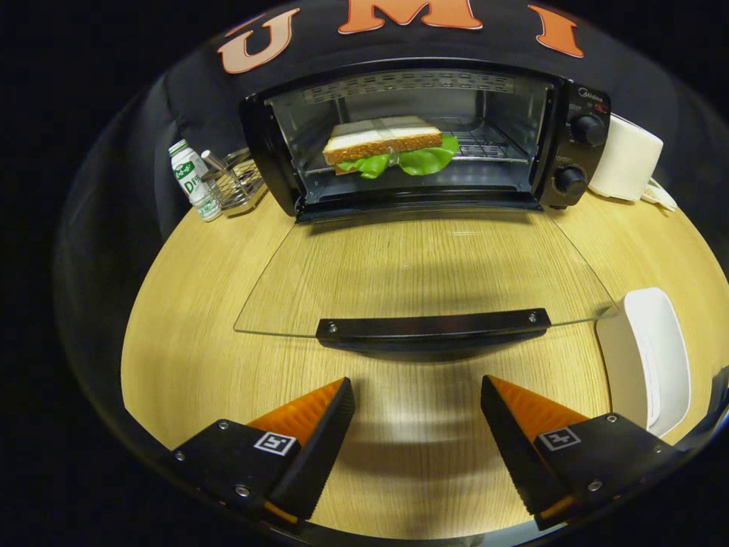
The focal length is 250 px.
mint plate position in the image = not visible
